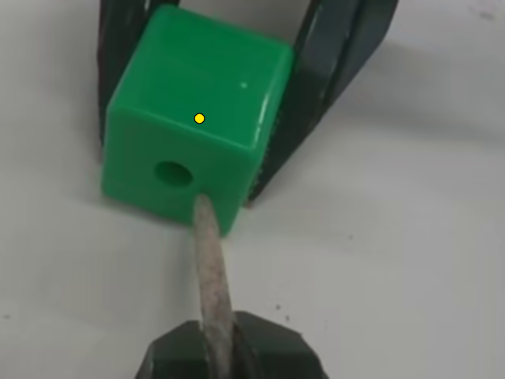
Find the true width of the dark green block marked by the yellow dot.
Around 2.9 cm across.

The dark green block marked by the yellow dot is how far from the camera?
11.3 cm.

